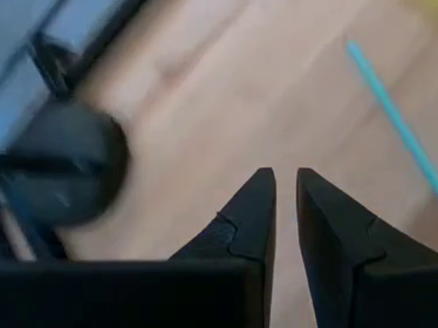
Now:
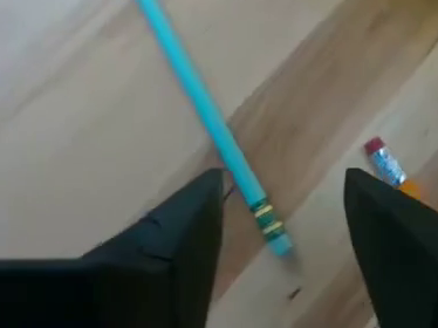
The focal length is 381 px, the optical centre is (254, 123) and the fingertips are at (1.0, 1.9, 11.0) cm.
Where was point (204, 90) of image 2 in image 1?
[426, 158]
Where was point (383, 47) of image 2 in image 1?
out of view
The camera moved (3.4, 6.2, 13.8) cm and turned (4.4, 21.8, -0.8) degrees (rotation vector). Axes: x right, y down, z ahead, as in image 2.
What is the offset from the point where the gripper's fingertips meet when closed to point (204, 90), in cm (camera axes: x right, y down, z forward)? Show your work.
Match in image 1: (426, 158)
Lens distortion: small
With the camera's turn undone = (426, 158) rotated by (-4.4, -21.8, 0.8) degrees = (271, 185)
Disparity in y = 185 - 90 = 95 px
Pixels from centre = 185 - 123 = 62 px
Depth = (focal length × move down - pixels from centre × move ahead) / disparity = (381 × 6.2 - 62 × 13.8) / 95 = (2362.2 - 855.6) / 95 = 1506.6 / 95 = 15.9 cm
Right of the camera = (x - centre x) × depth / focal length = (204 - 254) × 15.9 / 381 = -2.1 cm
Down from the camera = (y - centre y) × depth / focal length = (90 - 123) × 15.9 / 381 = -1.4 cm
From the fingertips = (right, down, depth) - fingertips = (-2.1, -1.4, 15.9) - (1.0, 1.9, 11.0) = (-3.1, -3.3, 4.9) cm
Between the fingers? no
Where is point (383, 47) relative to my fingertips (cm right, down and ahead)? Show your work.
Match in image 1: out of view, so can't triangulate
Estimated depth ≈ 16.3 cm
Right of the camera = (x - centre x) × depth / focal length = (383 - 254) × 16.3 / 381 = 5.5 cm
Down from the camera = (y - centre y) × depth / focal length = (47 - 123) × 16.3 / 381 = -3.3 cm
From the fingertips = (right, down, depth) - fingertips = (5.5, -3.3, 16.3) - (1.0, 1.9, 11.0) = (4.5, -5.2, 5.3) cm
Between the fingers? no
